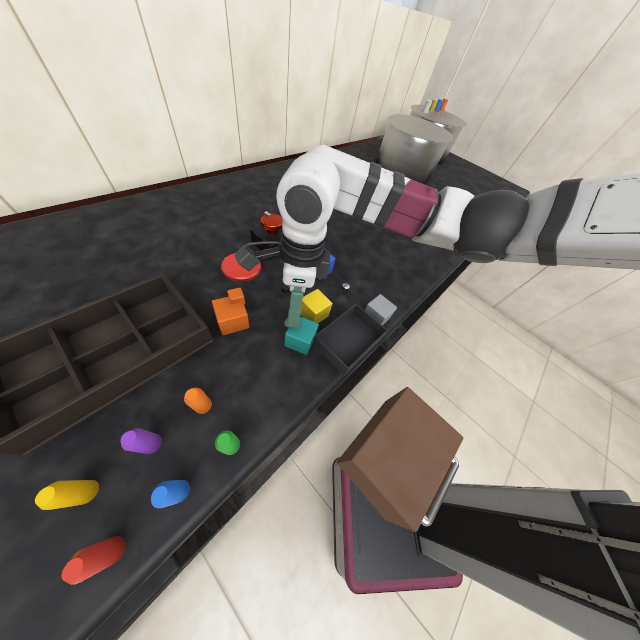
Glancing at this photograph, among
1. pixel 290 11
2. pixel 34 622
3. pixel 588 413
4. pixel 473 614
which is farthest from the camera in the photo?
pixel 588 413

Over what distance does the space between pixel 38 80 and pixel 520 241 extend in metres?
0.868

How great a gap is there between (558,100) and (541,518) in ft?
6.183

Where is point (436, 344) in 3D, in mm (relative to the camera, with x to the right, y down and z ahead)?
(836, 176, 1634)

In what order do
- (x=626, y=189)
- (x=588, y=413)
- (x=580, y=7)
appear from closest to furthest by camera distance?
(x=626, y=189) → (x=580, y=7) → (x=588, y=413)

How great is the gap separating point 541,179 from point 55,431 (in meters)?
2.235

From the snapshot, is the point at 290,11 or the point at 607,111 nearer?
the point at 290,11

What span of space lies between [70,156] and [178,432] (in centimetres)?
68.0

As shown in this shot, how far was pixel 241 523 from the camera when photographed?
0.948 m

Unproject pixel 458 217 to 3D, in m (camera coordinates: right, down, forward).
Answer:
(0.176, -0.130, 0.289)

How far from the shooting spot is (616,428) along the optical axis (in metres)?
1.492

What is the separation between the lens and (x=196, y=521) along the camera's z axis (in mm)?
301

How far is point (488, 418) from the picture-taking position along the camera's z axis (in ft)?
4.544

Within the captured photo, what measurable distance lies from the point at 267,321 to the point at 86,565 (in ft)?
1.222

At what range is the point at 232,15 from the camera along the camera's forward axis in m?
0.559

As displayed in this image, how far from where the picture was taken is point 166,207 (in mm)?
638

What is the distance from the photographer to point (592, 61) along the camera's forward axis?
1068mm

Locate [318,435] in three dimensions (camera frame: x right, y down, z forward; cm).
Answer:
(-0.8, 59.8, 118.0)

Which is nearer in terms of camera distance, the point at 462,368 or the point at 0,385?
the point at 0,385

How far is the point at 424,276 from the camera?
0.654 meters

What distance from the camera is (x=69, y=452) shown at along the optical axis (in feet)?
1.037

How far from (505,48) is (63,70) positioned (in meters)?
1.939
